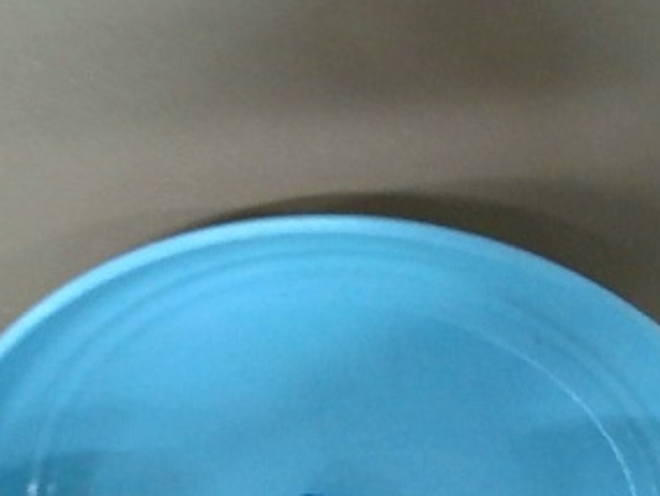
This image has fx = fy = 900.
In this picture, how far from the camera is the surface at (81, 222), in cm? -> I'd say 19.7 cm.
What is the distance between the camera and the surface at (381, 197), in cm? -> That's 18.8 cm.
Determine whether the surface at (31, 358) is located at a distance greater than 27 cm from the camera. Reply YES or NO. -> NO.
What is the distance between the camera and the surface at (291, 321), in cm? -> Somewhere near 18.8 cm.
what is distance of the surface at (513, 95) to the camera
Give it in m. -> The surface at (513, 95) sits about 0.177 m away.
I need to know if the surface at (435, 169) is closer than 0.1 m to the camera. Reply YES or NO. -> NO.
